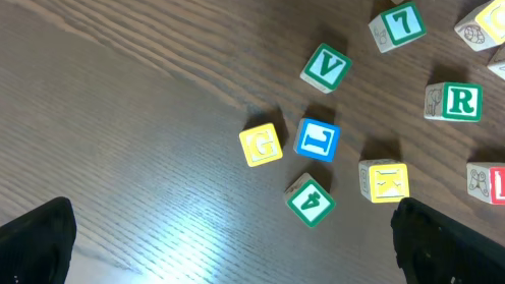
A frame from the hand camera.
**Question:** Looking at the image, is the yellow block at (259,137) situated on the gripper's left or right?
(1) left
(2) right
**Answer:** 2

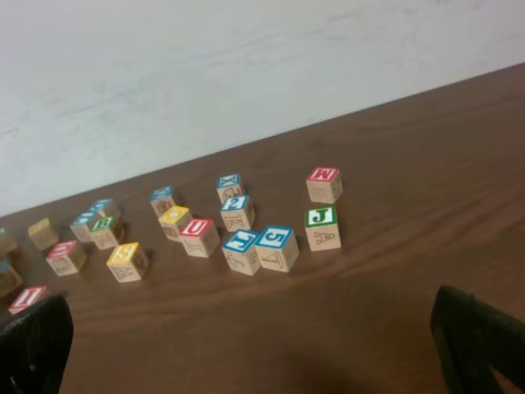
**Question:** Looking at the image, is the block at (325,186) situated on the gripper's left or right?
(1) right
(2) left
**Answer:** 1

